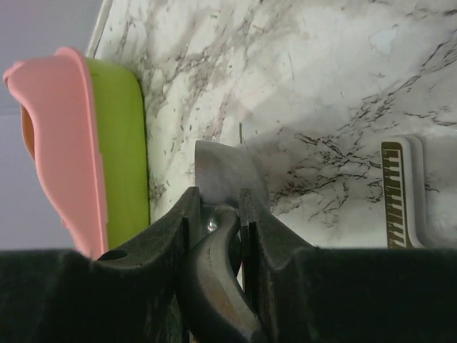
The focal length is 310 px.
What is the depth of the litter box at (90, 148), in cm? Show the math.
True span ~ 14.4 cm
Edges: (36, 167), (144, 130)
Span in the image = sqrt((144 - 36)**2 + (167 - 130)**2) = 114 px
Distance from the camera = focal length * true span / span in the image = 310 * 14.4 / 114 = 39.2 cm
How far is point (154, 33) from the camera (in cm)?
39.7
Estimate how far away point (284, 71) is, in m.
0.23
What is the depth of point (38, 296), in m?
0.03
